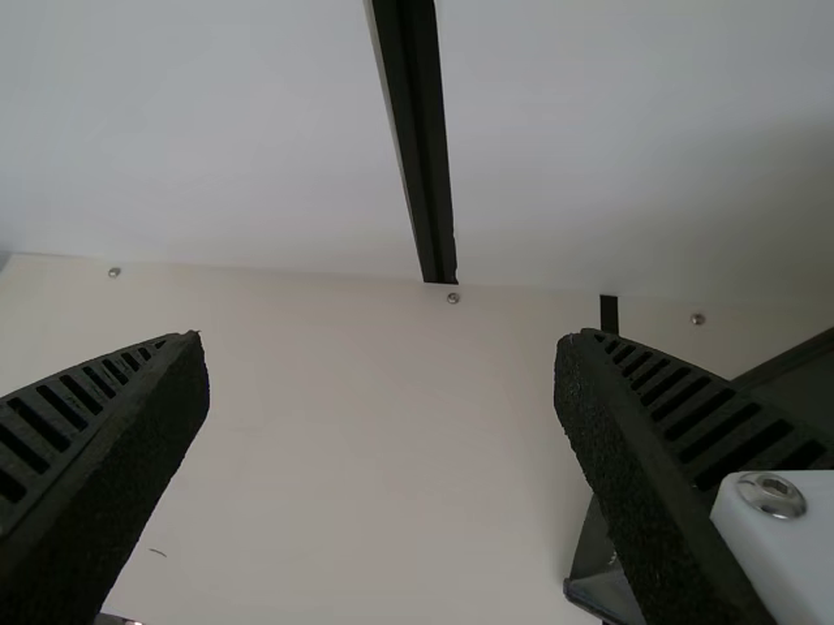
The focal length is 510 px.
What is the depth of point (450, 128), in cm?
38.6
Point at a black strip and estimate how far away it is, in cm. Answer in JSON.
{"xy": [407, 22], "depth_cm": 31.4}
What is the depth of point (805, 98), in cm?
32.0
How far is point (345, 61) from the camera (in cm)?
34.8
